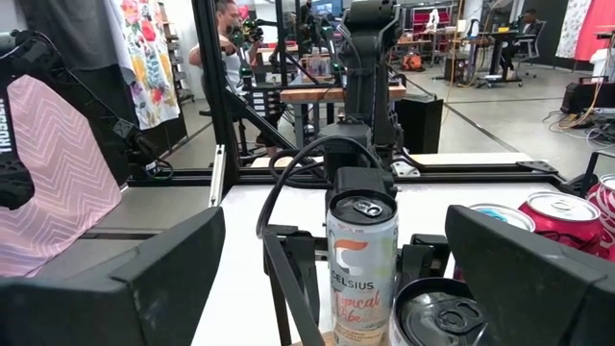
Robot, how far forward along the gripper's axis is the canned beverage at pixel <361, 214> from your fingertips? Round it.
0.12 meters
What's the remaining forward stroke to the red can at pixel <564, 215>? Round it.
0.15 meters
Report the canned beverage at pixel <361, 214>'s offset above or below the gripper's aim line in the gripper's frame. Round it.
down 0.06 meters
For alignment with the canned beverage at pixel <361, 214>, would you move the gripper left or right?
right
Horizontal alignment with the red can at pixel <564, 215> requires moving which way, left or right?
right
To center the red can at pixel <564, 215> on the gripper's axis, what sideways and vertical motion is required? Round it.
right 0.22 meters, then down 0.08 meters
